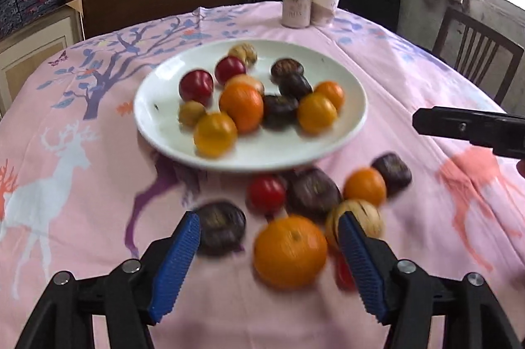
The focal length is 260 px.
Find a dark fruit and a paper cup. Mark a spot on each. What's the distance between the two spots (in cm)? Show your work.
Dark fruit: pixel (220, 225), depth ≈ 16.7 cm
Paper cup: pixel (323, 5), depth ≈ 49.6 cm
Gap in the image plane ≈ 41.1 cm
Depth gap = 49.6 − 16.7 = 32.9 cm
Distance = √(gap in the image plane² + depth gap²) = √(41.1² + 32.9²) = 52.6 cm
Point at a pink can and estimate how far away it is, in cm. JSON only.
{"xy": [296, 6], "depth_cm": 48.8}
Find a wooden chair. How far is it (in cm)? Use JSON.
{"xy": [475, 54], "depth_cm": 66.6}
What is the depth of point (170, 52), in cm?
42.3
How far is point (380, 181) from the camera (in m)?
0.186
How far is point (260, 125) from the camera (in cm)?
26.2
